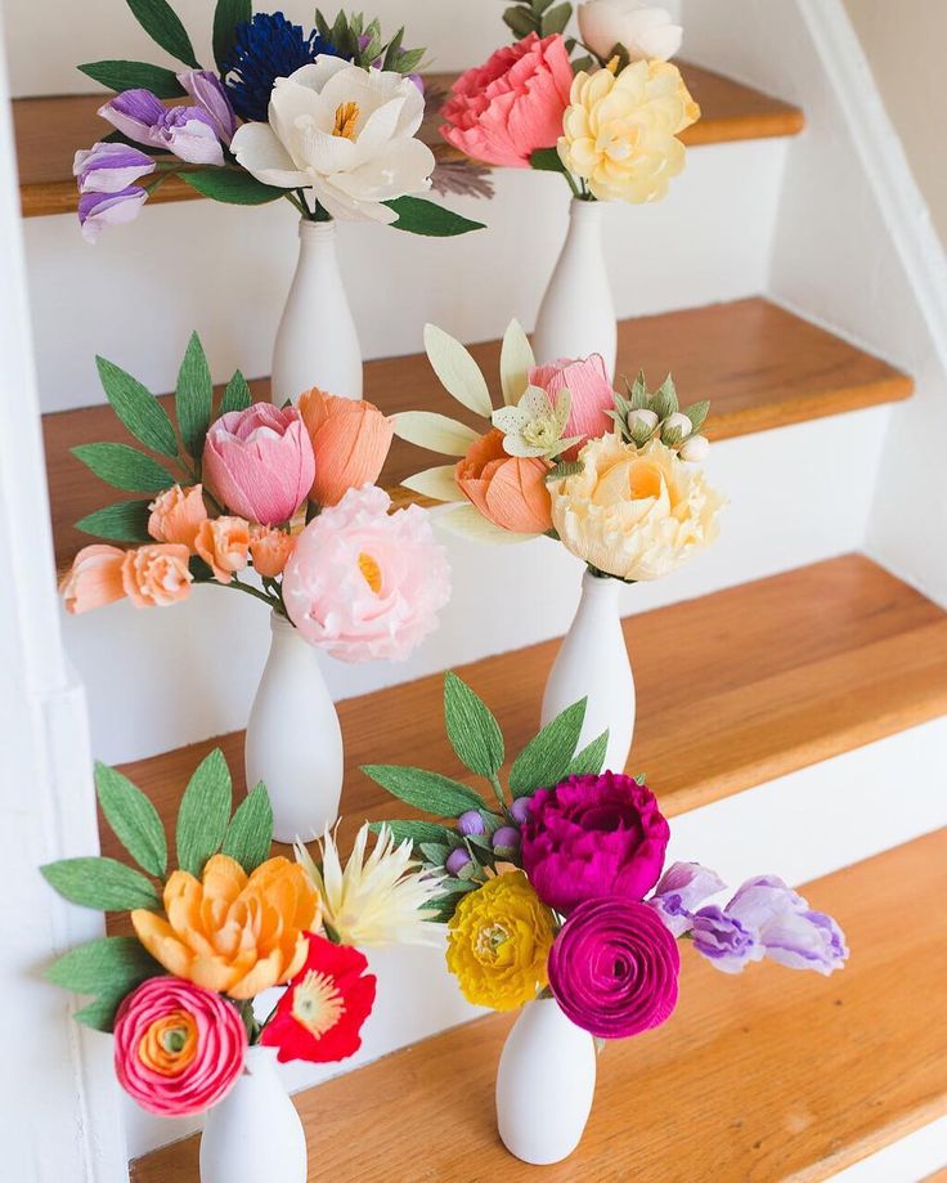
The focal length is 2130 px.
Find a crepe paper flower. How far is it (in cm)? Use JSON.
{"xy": [341, 139], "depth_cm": 152.1}
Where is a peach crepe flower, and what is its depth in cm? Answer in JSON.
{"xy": [233, 926], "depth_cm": 141.8}
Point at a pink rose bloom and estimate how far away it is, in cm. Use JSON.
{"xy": [367, 578], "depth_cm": 145.4}
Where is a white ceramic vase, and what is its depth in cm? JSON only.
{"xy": [294, 739], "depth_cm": 161.9}
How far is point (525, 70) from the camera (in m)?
1.670
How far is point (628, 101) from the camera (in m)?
1.622
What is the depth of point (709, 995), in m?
1.872
